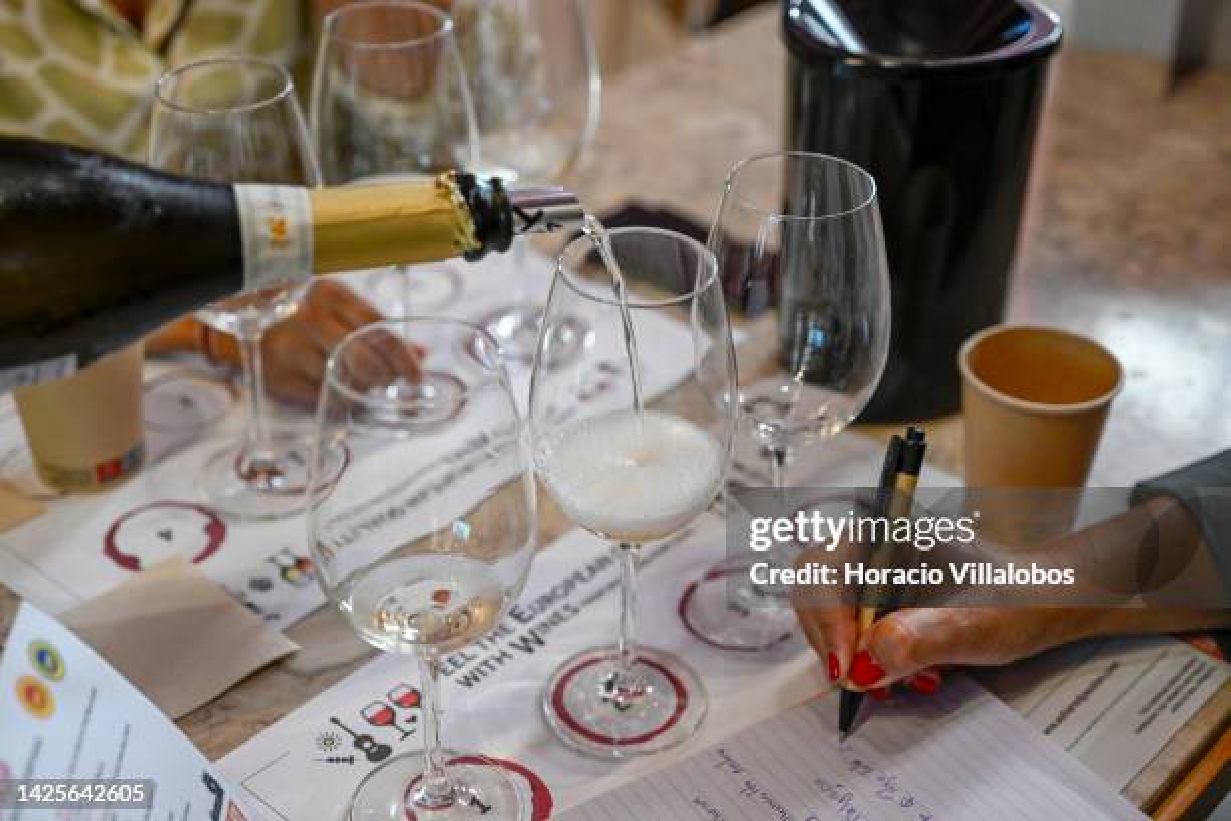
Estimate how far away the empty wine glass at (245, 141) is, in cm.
84.2
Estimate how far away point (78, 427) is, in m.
0.869
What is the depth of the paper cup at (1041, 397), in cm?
84.1
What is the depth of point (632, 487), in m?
0.712
